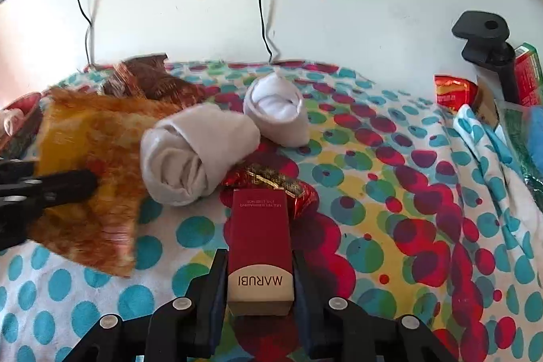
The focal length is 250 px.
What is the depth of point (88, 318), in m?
0.109
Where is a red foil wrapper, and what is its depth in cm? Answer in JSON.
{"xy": [243, 176], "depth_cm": 15.7}
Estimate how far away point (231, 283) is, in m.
0.098
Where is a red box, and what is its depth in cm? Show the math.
Location: (260, 265)
Edges: (229, 252), (291, 252)
Span in the image = 291 - 229 = 62 px
Real span ≈ 2.7 cm
Depth = focal length × real span / span in the image = 250 × 2.7 / 62 = 10.9 cm
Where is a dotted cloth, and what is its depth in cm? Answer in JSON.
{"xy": [418, 227], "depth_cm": 14.5}
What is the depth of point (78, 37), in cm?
35.0
